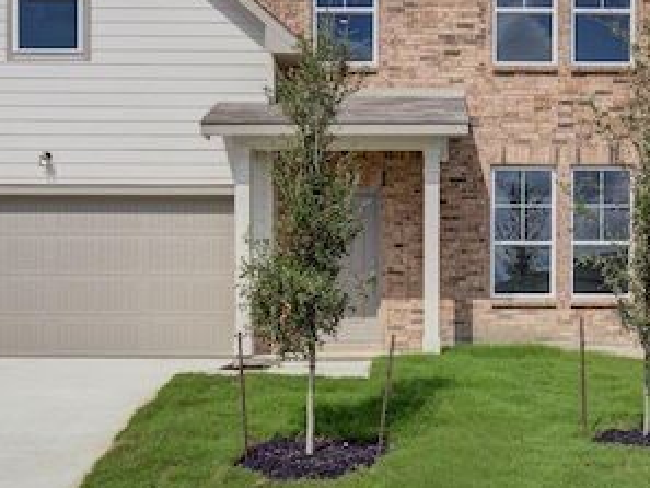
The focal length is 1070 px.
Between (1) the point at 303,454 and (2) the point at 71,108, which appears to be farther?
(2) the point at 71,108

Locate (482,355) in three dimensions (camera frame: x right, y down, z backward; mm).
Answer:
(1956, 1379, -13581)

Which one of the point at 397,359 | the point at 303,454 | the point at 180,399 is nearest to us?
the point at 303,454

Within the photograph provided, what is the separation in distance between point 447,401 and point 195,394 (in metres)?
2.49

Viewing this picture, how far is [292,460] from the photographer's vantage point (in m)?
8.56

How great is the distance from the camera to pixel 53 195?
46.1 ft

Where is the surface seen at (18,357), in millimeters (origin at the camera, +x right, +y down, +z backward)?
(-4021, 1491, -14052)

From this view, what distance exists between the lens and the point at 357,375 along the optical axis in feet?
39.3

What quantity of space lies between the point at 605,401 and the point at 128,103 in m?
7.15

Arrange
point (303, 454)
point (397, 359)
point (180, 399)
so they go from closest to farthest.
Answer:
point (303, 454), point (180, 399), point (397, 359)

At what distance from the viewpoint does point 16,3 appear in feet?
45.7

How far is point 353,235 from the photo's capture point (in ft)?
29.5

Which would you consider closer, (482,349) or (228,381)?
(228,381)

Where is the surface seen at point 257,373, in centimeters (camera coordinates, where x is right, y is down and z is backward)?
(-77, 146, -1229)

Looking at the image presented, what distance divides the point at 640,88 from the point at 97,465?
5.68 m

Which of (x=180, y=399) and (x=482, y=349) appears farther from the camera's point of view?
(x=482, y=349)

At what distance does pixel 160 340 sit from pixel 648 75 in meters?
7.35

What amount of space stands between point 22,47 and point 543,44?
7.21 meters

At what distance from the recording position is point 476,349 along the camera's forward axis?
14040mm

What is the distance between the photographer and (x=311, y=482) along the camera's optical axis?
8001 millimetres

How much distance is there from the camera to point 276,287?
8.71 metres

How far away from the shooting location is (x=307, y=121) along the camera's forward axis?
886 centimetres

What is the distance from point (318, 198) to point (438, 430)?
2.29 metres
